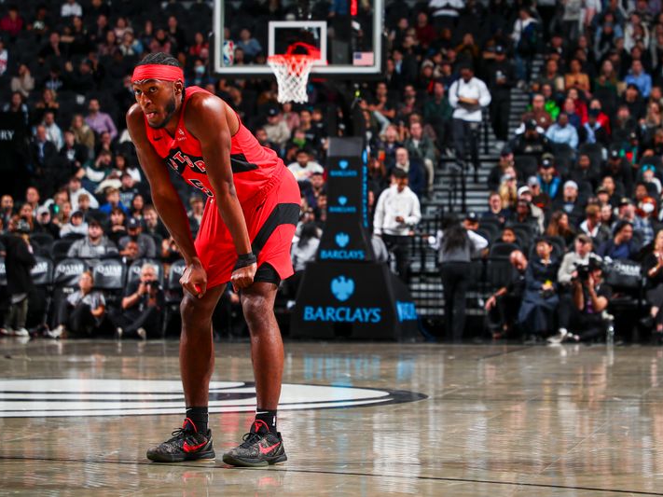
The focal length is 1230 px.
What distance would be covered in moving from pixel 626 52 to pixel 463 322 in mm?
7904

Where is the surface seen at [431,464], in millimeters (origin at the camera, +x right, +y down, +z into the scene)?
(408, 885, 5021)

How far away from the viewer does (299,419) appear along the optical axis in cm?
664

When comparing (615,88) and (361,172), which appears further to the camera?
(615,88)

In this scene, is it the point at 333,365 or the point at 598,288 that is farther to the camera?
the point at 598,288

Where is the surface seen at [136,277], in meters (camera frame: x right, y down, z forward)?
(-2.60, 0.39, 16.35)

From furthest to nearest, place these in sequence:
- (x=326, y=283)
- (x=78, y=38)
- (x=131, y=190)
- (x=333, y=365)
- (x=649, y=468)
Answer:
1. (x=78, y=38)
2. (x=131, y=190)
3. (x=326, y=283)
4. (x=333, y=365)
5. (x=649, y=468)

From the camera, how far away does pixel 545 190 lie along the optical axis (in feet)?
60.3

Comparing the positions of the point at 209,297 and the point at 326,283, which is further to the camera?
the point at 326,283

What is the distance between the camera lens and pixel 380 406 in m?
7.35

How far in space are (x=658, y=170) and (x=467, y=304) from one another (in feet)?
12.8

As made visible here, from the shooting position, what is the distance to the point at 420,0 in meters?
25.1

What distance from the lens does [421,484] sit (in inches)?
179

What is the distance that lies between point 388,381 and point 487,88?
13.1 m

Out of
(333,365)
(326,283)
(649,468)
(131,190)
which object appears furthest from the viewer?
(131,190)

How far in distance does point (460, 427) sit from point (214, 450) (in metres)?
1.40

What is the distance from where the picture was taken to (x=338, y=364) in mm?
11094

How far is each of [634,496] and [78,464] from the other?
2.22 meters

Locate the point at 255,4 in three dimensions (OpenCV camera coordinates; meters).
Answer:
(-1.55, -4.95, 24.87)

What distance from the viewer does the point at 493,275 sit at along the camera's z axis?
16.4 m

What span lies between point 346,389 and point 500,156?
41.2 ft

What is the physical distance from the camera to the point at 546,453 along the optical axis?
17.6ft

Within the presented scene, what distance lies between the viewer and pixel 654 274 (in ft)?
50.4
